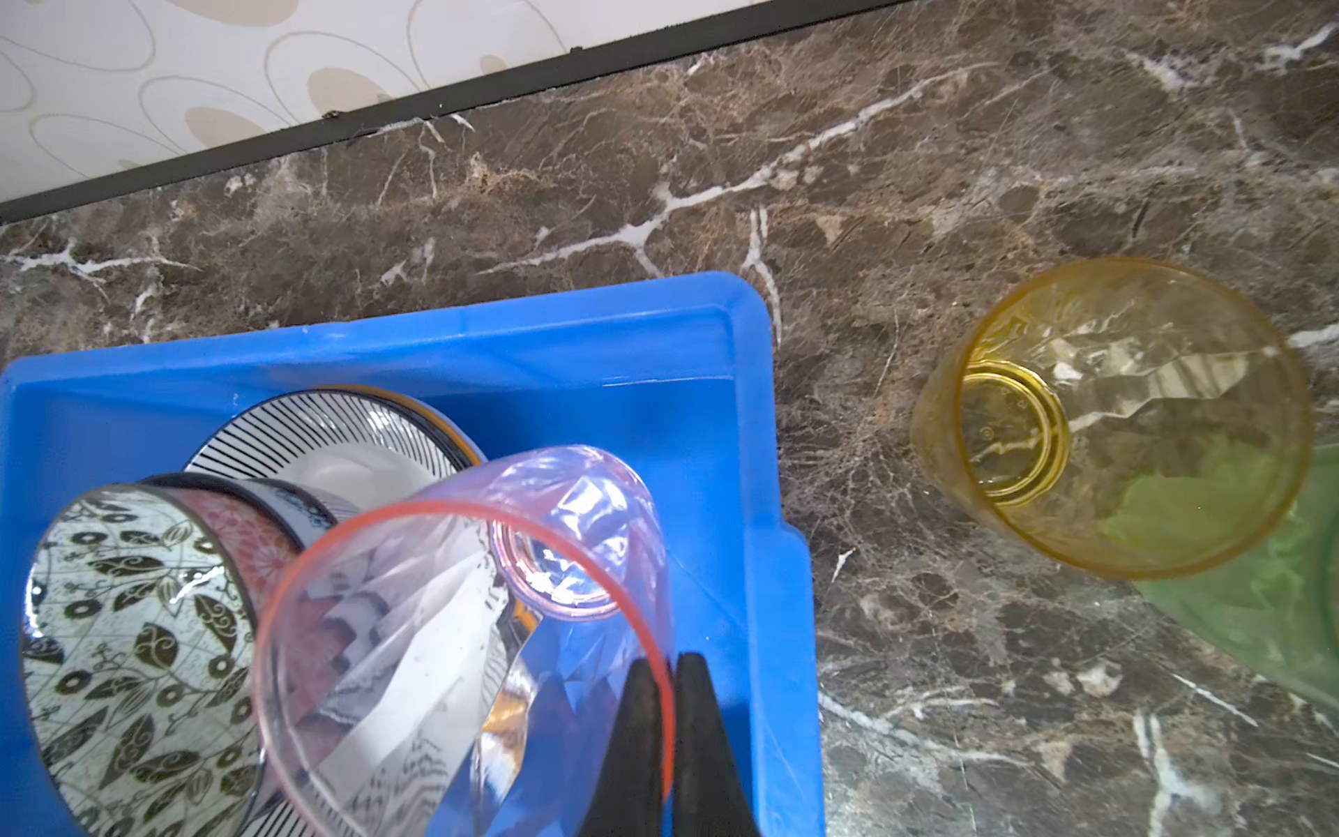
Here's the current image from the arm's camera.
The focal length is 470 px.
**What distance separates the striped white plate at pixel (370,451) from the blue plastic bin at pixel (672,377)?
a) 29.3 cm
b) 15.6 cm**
b

